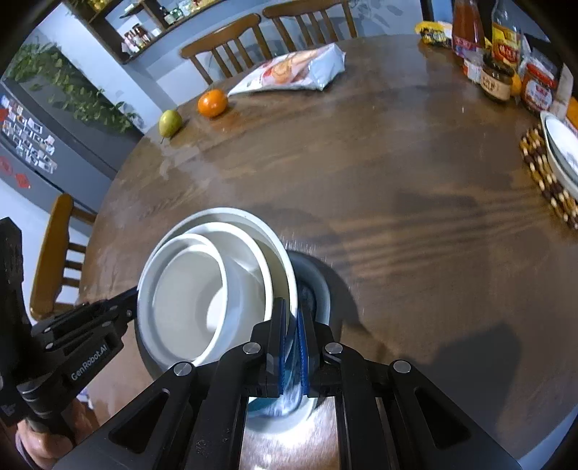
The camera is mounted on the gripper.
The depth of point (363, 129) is 23 cm.
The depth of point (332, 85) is 29 cm.
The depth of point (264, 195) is 24 cm.
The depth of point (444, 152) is 18 cm.
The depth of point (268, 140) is 27 cm.
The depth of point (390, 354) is 14 cm.
